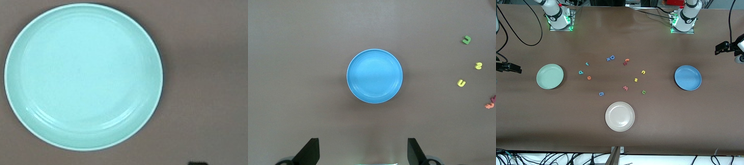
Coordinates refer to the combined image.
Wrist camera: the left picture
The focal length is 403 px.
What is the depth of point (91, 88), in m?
0.53
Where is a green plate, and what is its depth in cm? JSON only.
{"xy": [83, 75], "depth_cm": 52.4}
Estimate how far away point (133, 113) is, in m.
0.53
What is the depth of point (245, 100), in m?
0.54
